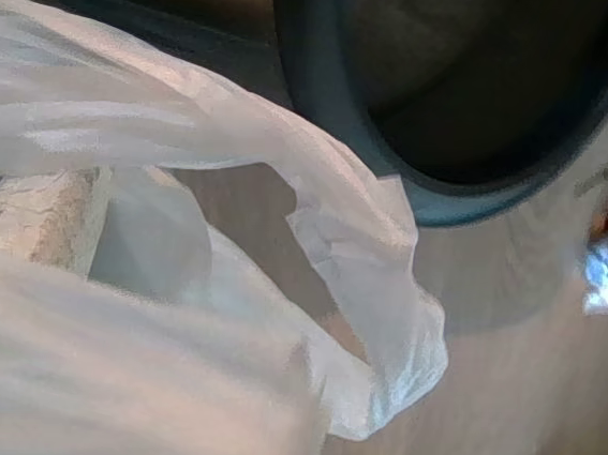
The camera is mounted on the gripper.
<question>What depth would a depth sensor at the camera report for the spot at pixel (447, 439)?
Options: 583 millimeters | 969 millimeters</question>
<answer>969 millimeters</answer>
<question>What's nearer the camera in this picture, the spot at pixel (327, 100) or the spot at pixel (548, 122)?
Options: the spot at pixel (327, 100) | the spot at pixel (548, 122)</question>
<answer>the spot at pixel (327, 100)</answer>
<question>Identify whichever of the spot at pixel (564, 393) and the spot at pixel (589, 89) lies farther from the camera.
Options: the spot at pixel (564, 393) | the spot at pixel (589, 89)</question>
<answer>the spot at pixel (564, 393)</answer>
